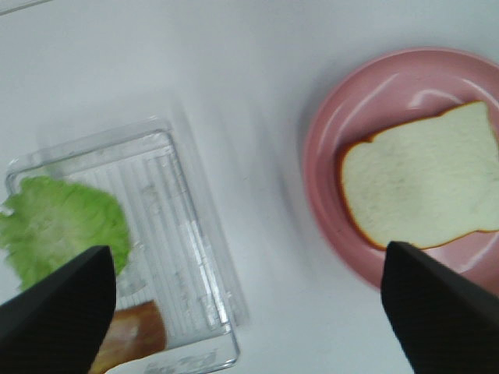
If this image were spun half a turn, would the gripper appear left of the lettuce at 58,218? yes
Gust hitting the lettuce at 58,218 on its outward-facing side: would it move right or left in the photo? right
